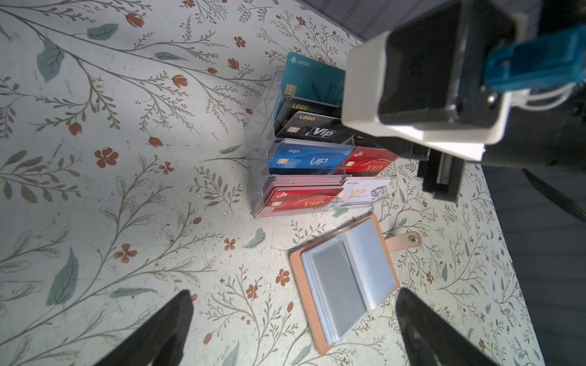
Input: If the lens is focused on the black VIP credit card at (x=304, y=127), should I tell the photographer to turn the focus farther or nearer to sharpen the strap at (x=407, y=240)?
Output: farther
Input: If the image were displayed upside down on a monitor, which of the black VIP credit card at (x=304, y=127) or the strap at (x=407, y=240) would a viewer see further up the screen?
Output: the strap
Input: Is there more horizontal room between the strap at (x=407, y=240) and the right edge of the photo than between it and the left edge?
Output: no
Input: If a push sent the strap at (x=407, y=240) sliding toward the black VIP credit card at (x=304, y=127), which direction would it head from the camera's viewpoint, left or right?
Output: left
